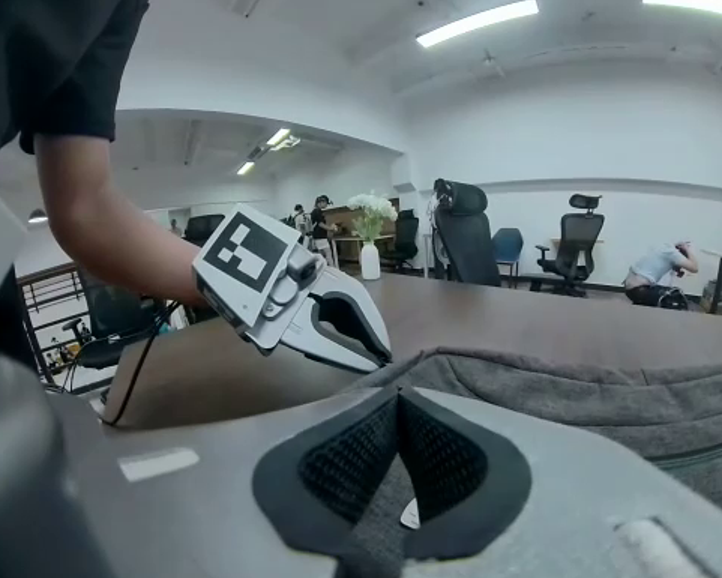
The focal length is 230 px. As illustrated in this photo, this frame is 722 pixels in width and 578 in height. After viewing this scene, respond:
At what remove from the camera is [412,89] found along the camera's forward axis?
2779mm

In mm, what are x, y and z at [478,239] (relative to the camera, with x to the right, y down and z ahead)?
(599, -256, 1051)

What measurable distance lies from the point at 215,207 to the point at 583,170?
7883 millimetres

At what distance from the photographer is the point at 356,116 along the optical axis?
2.606 meters

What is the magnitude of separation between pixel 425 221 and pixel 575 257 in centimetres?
243.1

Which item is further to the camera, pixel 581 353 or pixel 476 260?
pixel 476 260

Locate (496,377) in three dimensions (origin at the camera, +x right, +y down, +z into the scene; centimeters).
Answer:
(11.4, 7.8, 16.7)

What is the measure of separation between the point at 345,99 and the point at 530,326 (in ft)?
10.976

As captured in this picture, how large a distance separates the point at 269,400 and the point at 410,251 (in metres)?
3.640

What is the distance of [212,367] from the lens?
1.113ft

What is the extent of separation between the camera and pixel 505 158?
2403 mm

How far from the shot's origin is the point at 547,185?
2.155 m

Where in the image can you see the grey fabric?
(638, 413)

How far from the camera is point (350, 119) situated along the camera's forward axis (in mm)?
2555

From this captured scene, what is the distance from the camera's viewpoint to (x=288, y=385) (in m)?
0.290

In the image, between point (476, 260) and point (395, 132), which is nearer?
point (476, 260)

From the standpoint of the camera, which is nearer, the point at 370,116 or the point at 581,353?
the point at 581,353

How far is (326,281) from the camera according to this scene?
8.97 inches
